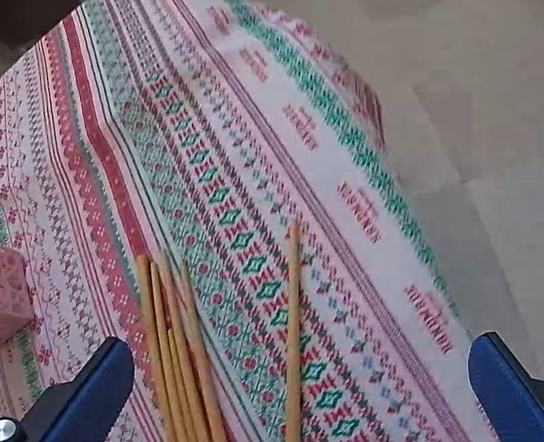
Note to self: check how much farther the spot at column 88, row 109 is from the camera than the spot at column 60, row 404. 10.0 inches
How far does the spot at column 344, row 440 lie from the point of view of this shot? 7.7 inches
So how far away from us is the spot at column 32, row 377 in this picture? 11.1 inches
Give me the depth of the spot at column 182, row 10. 13.2 inches
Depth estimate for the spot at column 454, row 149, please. 18.8 inches
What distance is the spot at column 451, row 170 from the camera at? 18.5 inches
